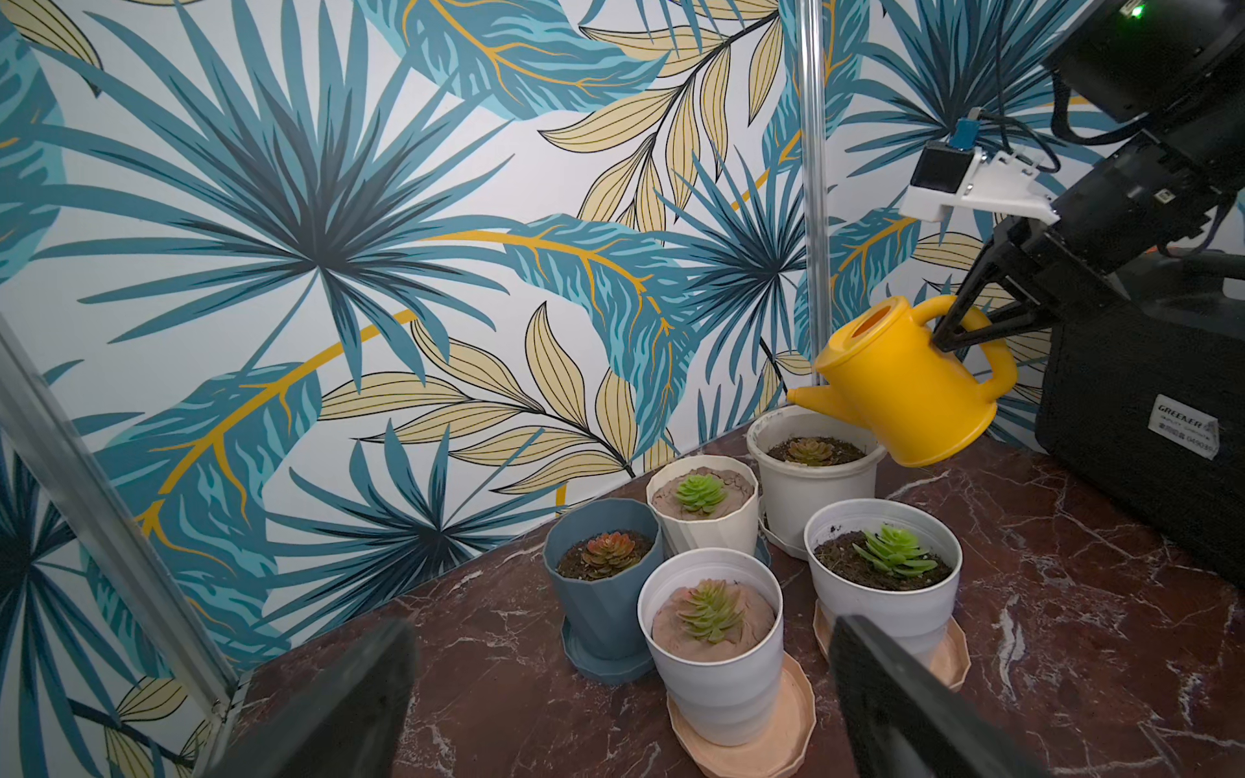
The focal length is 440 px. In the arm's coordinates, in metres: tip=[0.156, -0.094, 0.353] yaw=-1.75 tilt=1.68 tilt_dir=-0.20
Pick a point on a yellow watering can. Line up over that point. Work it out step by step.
Yellow watering can: at (903, 391)
Going straight down, the gripper lands: below the image
Offset right in the image ~ 0.229 m
Offset up in the image ~ 0.278 m
Image right, in the arm's axes = (cos(yaw), sin(yaw)) = (cos(-1.75), sin(-1.75)) = (-0.178, -0.984)
Image up, in the arm's axes = (-sin(yaw), cos(yaw)) = (0.984, -0.178)
Move = offset right * image right + offset up * image up = 0.229 * (-0.178, -0.984) + 0.278 * (0.984, -0.178) = (0.233, -0.275) m
New position = tip + move = (0.156, -0.094) + (0.233, -0.275) = (0.389, -0.369) m
Length of the move = sqrt(0.233**2 + (-0.275)**2) = 0.360 m
Lined up before moving (within 0.02 m)? 0.360 >= 0.02, so no
